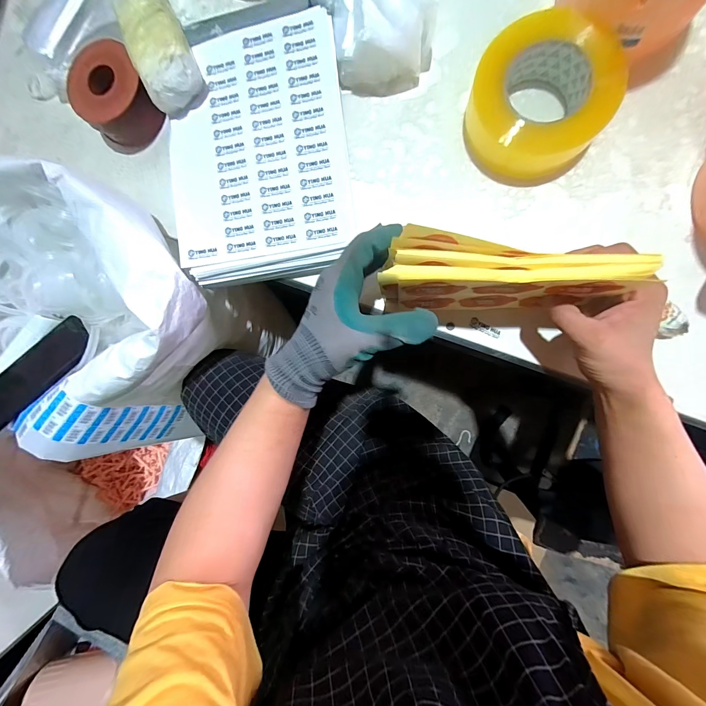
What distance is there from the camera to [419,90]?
1.221ft

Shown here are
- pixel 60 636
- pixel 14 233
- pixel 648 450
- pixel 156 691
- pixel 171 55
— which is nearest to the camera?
pixel 156 691

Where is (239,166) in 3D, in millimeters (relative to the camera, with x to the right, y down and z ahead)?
(-131, -215, 365)

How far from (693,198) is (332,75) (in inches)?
16.05

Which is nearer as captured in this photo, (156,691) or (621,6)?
(156,691)

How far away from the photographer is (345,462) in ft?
1.379

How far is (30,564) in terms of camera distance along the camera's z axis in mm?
740

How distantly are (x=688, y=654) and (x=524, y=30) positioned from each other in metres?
0.506

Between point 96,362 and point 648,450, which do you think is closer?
point 648,450

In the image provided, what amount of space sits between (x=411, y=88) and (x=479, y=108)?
9.6 cm

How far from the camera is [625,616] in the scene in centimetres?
29.5

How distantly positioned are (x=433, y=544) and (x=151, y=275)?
1.393ft

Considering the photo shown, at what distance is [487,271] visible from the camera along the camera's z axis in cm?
23.9

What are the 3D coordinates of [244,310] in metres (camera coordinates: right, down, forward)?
(-0.184, -0.071, 0.536)

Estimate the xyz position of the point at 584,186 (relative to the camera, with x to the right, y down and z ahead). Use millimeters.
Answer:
(256, -184, 349)

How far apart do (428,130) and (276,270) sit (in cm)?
24.3

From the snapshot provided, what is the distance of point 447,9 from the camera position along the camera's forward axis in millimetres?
347

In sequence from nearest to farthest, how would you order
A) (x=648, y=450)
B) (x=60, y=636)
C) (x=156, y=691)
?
(x=156, y=691), (x=648, y=450), (x=60, y=636)

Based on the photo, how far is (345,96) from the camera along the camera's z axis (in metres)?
0.385

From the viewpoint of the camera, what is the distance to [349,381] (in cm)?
86.4

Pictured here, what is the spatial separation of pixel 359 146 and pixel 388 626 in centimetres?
51.0

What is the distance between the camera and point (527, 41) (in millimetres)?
295

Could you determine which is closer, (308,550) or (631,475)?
(631,475)
